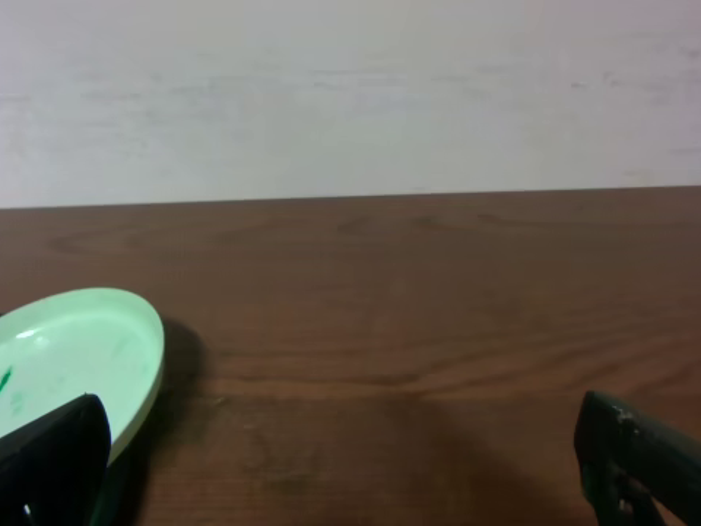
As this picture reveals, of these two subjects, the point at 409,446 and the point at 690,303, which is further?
the point at 690,303

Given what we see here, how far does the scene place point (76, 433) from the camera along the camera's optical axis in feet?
0.27

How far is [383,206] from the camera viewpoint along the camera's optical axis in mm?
608

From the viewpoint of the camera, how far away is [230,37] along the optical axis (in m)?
0.53

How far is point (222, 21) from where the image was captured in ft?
1.72

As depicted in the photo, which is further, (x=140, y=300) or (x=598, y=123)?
(x=598, y=123)

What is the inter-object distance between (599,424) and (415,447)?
8.70 inches

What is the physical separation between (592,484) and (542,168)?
58.4 cm

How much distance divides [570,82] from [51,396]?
60.3 cm

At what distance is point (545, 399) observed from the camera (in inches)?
12.75

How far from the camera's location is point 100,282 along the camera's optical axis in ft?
1.56

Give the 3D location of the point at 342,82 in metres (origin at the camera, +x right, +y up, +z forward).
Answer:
(-0.010, 0.213, 0.559)

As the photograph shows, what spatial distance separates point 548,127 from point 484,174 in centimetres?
9.2

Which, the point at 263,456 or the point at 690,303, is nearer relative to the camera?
the point at 263,456

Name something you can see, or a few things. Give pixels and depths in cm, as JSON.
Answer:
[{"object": "plate", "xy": [16, 387], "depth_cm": 32.0}]

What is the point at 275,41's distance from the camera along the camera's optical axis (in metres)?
0.54

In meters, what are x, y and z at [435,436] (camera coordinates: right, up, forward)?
(0.054, -0.109, 0.300)

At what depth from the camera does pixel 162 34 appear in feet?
1.74
